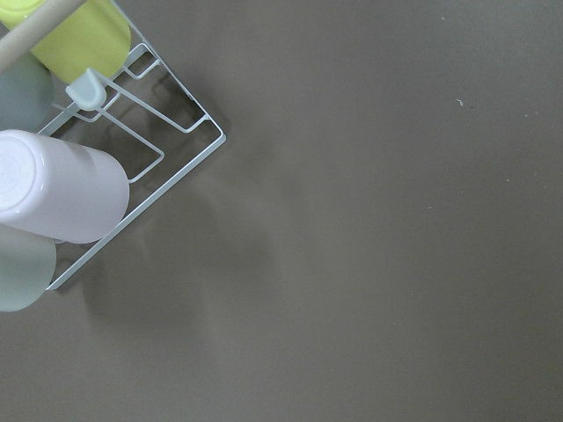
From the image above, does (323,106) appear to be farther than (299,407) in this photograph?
Yes

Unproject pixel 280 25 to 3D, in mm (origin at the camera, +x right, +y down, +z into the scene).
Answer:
(-2, -190, 413)

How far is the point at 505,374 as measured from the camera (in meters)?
0.35

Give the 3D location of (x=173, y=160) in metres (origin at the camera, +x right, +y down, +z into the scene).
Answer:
(-0.106, -0.052, 0.402)

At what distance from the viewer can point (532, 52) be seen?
1.271ft

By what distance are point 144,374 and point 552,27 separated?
1.661 feet

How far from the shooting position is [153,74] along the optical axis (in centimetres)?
41.5

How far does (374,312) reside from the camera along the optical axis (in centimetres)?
36.8

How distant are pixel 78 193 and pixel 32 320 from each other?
0.673ft

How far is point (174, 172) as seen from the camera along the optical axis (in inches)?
15.76

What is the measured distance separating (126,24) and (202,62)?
0.318 feet

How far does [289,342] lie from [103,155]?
0.22 meters

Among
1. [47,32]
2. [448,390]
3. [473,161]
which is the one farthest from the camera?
[473,161]

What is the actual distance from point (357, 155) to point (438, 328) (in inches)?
6.80

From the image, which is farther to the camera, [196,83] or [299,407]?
[196,83]

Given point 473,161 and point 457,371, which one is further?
point 473,161

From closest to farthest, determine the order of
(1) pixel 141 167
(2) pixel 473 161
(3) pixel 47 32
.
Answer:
(3) pixel 47 32 → (2) pixel 473 161 → (1) pixel 141 167

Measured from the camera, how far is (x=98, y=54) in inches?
12.31

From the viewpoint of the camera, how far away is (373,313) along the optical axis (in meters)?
0.37

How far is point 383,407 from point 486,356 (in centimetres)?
10.1

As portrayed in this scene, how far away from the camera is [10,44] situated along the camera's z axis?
0.24 meters

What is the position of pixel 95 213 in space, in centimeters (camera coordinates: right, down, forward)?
(-12.9, 0.0, 28.4)

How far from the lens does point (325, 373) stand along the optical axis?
0.36 m
